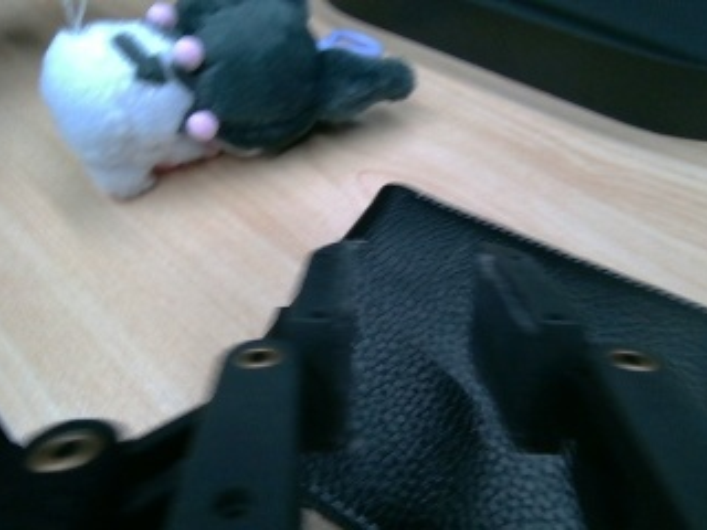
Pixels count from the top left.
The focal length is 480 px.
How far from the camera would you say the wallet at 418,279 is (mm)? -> 143 mm
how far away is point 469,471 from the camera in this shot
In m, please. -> 0.113 m
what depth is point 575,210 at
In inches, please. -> 6.6 in
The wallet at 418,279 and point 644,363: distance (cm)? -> 8.1 cm
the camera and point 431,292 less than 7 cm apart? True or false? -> False
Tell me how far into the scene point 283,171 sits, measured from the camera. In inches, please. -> 7.5 in
